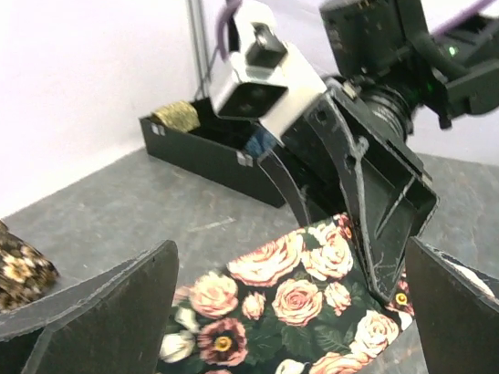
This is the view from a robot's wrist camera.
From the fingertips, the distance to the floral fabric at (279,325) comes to 0.058m.
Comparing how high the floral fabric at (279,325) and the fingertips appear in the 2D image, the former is lower.
